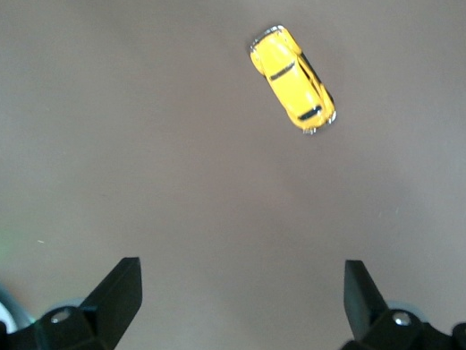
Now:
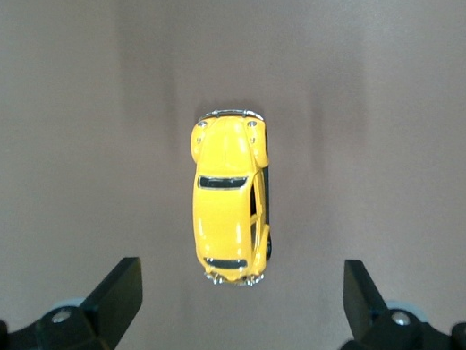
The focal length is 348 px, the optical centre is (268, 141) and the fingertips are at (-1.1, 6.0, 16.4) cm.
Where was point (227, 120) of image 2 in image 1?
[265, 40]
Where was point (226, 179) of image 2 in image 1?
[284, 69]
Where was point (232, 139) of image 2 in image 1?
[274, 47]
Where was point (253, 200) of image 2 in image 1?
[305, 71]
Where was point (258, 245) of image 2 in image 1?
[321, 95]
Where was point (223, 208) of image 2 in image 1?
[291, 84]
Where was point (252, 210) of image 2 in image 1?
[308, 77]
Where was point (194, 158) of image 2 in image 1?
[261, 72]
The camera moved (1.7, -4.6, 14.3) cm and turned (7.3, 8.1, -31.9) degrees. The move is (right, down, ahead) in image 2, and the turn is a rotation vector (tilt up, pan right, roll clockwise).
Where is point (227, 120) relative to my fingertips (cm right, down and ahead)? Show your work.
Match in image 1: (265, 40)
Lens distortion: small
Without the rotation = (265, 40) rotated by (-7.3, -8.1, 31.9) degrees = (259, 84)
Parallax in y = 84 − 120 = -36 px
Pixels from centre = 84 − 141 = -57 px
Depth = (focal length × move down − pixels from centre × move ahead) / parallax = (348 × (-4.6) − (-57) × 14.3) / (-36) = (-1600.8 − (-815.1)) / (-36) = -785.7 / (-36) = 21.8 cm
Right of the camera = (x − centre x) × depth / focal length = (227 − 268) × 21.8 / 348 = -2.6 cm
Down from the camera = (y − centre y) × depth / focal length = (120 − 141) × 21.8 / 348 = -1.3 cm
Offset = (right, down, depth) − fingertips = (-2.6, -1.3, 21.8) − (-1.1, 6.0, 16.4) = (-1.5, -7.3, 5.4) cm
Would closing now pinch that exact spot? no
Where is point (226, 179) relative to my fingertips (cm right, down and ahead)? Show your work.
Match in image 1: (284, 69)
Lens distortion: small
Without the rotation = (284, 69) rotated by (-7.3, -8.1, 31.9) degrees = (260, 118)
Parallax in y = 118 − 179 = -61 px
Pixels from centre = 118 − 141 = -23 px
Depth = (focal length × move down − pixels from centre × move ahead) / parallax = (348 × (-4.6) − (-23) × 14.3) / (-61) = (-1600.8 − (-328.9)) / (-61) = -1271.9 / (-61) = 20.9 cm
Right of the camera = (x − centre x) × depth / focal length = (226 − 268) × 20.9 / 348 = -2.5 cm
Down from the camera = (y − centre y) × depth / focal length = (179 − 141) × 20.9 / 348 = 2.3 cm
Offset = (right, down, depth) − fingertips = (-2.5, 2.3, 20.9) − (-1.1, 6.0, 16.4) = (-1.4, -3.7, 4.5) cm
Would closing now pinch that exact spot? no
